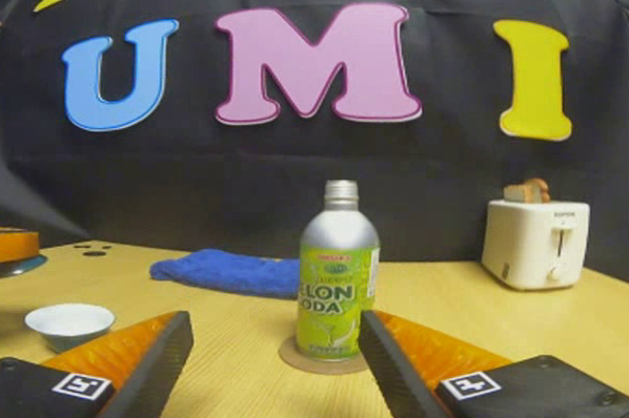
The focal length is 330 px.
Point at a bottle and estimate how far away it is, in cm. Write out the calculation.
Pixel: (338, 281)
Edge pixels: (299, 270), (376, 283)
Size in pixels = √((376 − 299)² + (283 − 270)²) = 78 px
Actual size ≈ 6.2 cm
Depth = focal length × actual size / size in pixels = 330 × 6.2 / 78 = 26.2 cm
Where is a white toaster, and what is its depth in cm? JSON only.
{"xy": [535, 243], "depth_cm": 35.9}
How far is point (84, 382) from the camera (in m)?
0.072
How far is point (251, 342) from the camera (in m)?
0.303
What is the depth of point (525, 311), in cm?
31.6
